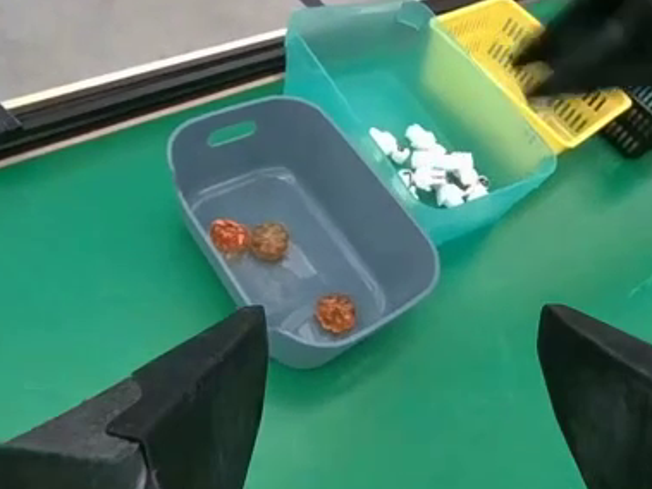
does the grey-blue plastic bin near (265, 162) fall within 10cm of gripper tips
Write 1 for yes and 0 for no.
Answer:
0
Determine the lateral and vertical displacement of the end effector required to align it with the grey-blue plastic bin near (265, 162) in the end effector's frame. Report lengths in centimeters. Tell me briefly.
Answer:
It's 6.9cm left and 2.6cm down.
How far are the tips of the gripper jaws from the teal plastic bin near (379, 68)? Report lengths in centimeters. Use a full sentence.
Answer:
From the end effector fingertips to the teal plastic bin near (379, 68) it is 40.3cm.
